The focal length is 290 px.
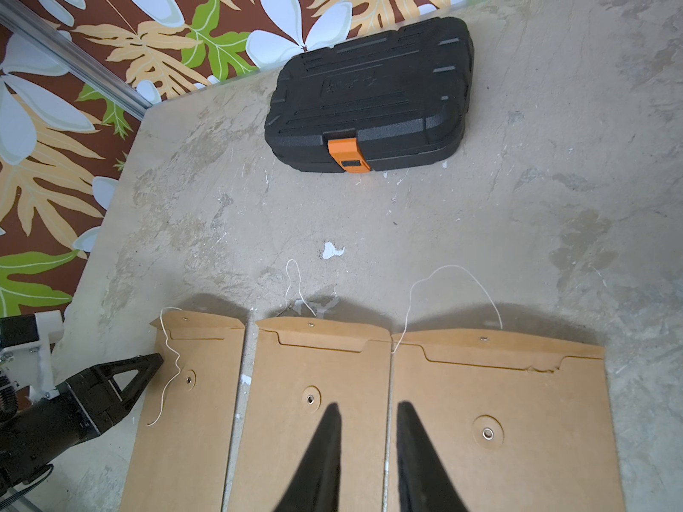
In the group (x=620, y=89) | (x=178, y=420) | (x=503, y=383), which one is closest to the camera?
(x=503, y=383)

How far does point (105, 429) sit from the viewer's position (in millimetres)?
329

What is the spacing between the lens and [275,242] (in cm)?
41.0

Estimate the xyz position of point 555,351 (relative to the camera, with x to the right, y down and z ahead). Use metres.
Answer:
(0.176, 0.073, 0.222)

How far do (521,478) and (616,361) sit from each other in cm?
11.3

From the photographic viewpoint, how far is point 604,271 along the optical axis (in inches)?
8.86

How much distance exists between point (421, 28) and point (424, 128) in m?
0.121

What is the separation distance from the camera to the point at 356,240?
35.0 centimetres

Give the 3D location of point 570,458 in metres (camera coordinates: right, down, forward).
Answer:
(0.172, 0.142, 0.201)

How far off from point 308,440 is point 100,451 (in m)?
0.353

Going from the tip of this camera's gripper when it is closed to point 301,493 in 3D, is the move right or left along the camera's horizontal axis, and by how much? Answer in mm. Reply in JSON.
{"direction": "left", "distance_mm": 18}

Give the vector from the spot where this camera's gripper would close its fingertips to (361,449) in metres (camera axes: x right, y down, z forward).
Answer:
(0.011, 0.122, 0.181)

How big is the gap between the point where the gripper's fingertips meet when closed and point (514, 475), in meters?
0.208

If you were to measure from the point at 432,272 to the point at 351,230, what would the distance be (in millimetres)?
113

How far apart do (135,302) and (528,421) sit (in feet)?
1.894

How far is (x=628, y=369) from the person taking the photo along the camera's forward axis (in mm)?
200

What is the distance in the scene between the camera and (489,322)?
0.836 feet

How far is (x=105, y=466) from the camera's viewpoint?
0.431 meters

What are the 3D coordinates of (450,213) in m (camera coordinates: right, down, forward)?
(0.121, -0.044, 0.306)

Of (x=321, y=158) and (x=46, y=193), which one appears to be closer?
(x=321, y=158)

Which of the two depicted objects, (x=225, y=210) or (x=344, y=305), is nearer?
(x=344, y=305)

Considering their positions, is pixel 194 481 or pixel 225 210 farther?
pixel 225 210

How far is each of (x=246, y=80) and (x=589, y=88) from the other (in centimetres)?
55.1

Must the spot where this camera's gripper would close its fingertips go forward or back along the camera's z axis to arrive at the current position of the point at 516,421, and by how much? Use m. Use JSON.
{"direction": "forward", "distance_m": 0.128}

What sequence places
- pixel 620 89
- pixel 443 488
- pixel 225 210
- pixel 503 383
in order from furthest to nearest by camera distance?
pixel 225 210 > pixel 620 89 > pixel 503 383 > pixel 443 488

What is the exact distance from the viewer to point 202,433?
1.203 ft

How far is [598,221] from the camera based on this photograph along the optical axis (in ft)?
0.783
